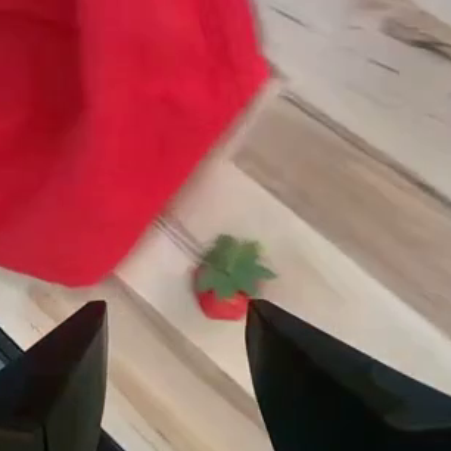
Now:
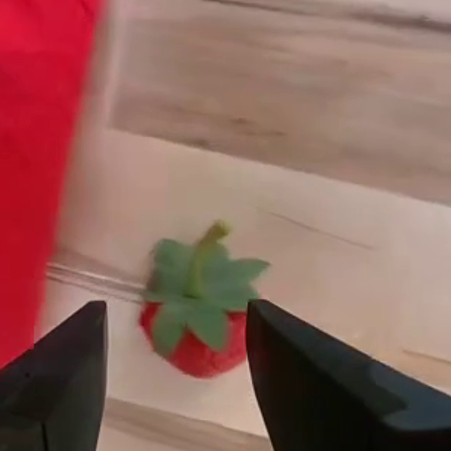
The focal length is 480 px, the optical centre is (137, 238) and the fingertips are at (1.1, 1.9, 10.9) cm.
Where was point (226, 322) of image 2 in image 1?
[236, 295]
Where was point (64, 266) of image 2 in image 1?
[164, 221]
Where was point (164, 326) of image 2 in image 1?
[202, 280]
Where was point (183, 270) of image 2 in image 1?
[226, 255]
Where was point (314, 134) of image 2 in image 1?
[342, 219]
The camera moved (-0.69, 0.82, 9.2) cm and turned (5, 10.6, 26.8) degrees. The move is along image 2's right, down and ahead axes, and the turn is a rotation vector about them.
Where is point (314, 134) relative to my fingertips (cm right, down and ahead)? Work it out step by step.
Same point in image 1: (342, 219)
Lens distortion: small
Without the rotation = (342, 219) rotated by (-5, -10.6, -26.8) degrees = (227, 194)
Disparity in x = 227 - 314 = -87 px
Pixels from centre = 227 - 137 = 90 px
Depth = (focal length · move right - pixels from centre · move ahead) / disparity = (480 · (-0.69) - 90 · 9.2) / (-87) = (-331.2 - 828) / (-87) = -1159.2 / (-87) = 13.3 cm
Right of the camera = (x - centre x) · depth / focal length = (314 - 137) · 13.3 / 480 = 4.9 cm
Down from the camera = (y - centre y) · depth / focal length = (134 - 238) · 13.3 / 480 = -2.9 cm
From the fingertips = (right, down, depth) - fingertips = (4.9, -2.9, 13.3) - (1.1, 1.9, 10.9) = (3.8, -4.8, 2.4) cm
Would the fingertips close on that exact spot? no
